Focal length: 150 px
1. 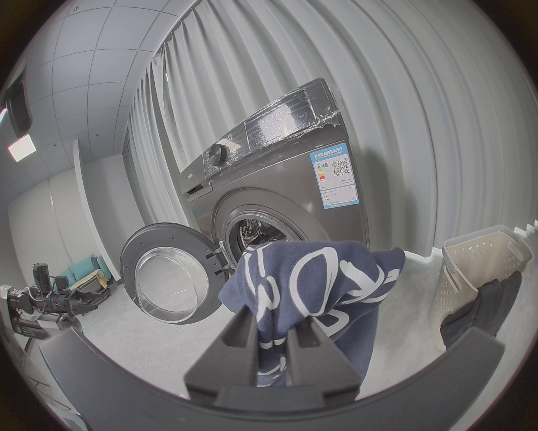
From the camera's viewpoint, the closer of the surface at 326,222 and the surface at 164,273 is the surface at 326,222.
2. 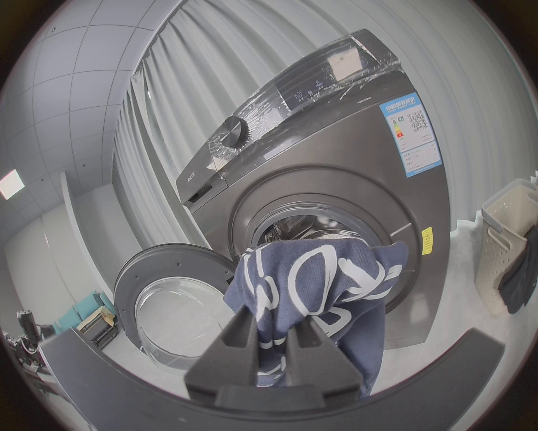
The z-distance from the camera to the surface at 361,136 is 0.169 meters.
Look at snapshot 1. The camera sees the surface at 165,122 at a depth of 1.123 meters.
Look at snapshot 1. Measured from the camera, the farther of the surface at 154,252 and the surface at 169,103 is the surface at 169,103.
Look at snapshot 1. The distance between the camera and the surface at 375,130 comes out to 0.536 meters.
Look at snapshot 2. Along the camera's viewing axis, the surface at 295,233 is 0.649 meters out.
